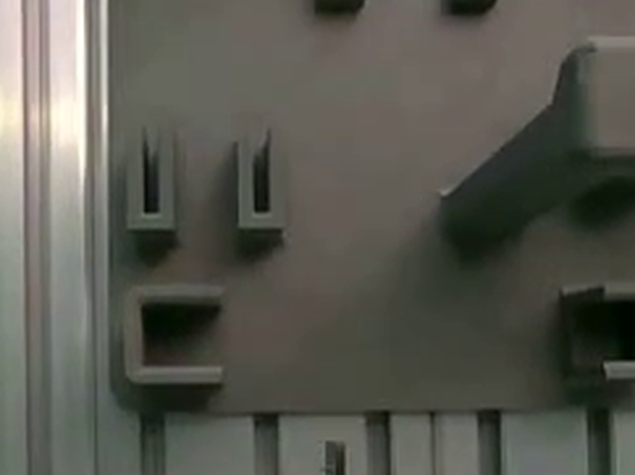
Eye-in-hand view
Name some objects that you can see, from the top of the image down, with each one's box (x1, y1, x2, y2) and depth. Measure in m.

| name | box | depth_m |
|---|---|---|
| black plastic part | [126, 131, 178, 260] | 0.346 |
| black plastic part | [234, 136, 286, 252] | 0.348 |
| black plastic part | [123, 286, 226, 396] | 0.343 |

